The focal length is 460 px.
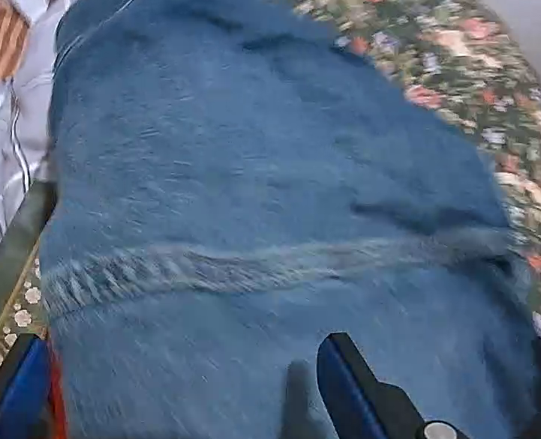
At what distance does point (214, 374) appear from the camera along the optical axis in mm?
128

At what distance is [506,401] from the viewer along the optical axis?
0.603 feet

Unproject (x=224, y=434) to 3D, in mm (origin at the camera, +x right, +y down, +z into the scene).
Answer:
(-11, 61, 120)

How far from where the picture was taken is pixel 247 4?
21.1 centimetres

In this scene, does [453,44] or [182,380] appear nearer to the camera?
[182,380]

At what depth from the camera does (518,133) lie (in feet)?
1.706

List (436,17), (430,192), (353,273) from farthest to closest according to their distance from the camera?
1. (436,17)
2. (430,192)
3. (353,273)

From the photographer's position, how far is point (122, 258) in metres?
0.133

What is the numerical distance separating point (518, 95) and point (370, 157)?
47.0 centimetres

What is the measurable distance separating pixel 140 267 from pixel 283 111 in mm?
96

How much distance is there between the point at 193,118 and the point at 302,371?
10.0cm

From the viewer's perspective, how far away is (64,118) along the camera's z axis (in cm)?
17.3

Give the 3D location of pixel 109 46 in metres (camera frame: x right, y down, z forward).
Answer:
(-0.069, -0.078, 0.185)

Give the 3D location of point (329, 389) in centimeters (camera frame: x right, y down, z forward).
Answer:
(1.6, 4.2, 11.1)

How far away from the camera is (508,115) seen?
1.709 feet

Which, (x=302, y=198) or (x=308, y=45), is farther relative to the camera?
(x=308, y=45)

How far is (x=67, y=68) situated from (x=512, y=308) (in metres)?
0.238

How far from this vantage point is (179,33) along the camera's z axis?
7.53 inches

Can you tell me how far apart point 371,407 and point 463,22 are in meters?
0.673

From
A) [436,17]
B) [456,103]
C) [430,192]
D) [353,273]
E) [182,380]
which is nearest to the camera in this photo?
[182,380]

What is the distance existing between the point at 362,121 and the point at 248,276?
0.339 feet

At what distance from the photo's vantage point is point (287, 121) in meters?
0.191

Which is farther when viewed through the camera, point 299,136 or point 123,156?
point 299,136
